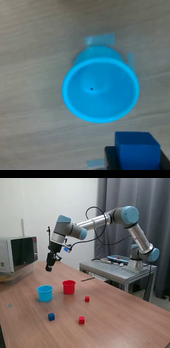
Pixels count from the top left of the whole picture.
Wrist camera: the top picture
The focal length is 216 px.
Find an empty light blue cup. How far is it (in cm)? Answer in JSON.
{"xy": [100, 90], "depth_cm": 35.3}
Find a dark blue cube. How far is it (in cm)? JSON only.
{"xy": [136, 148], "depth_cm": 13.3}
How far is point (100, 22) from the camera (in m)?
0.31
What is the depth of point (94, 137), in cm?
41.3
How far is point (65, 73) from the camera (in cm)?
34.9
